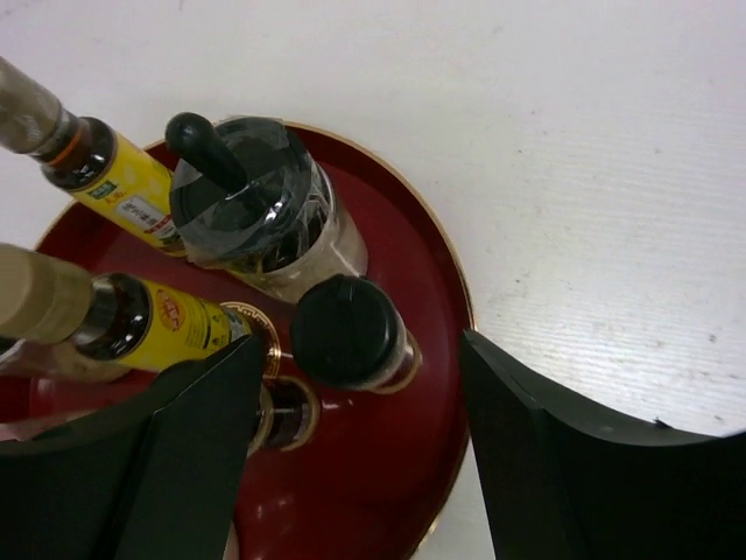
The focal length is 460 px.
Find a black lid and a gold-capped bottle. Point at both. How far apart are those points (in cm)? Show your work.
Black lid: at (345, 326), depth ≈ 16.3 cm
Gold-capped bottle: at (86, 158), depth ≈ 20.0 cm
Offset across the image ≈ 13.6 cm
Depth offset = 20.0 - 16.3 = 3.7 cm
Total distance = √(offset across the image² + depth offset²) = √(13.6² + 3.7²) = 14.1 cm
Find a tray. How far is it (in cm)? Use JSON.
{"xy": [358, 495], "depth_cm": 24.8}
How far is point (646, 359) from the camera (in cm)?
24.1
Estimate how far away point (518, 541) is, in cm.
9.1
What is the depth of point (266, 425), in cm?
19.1
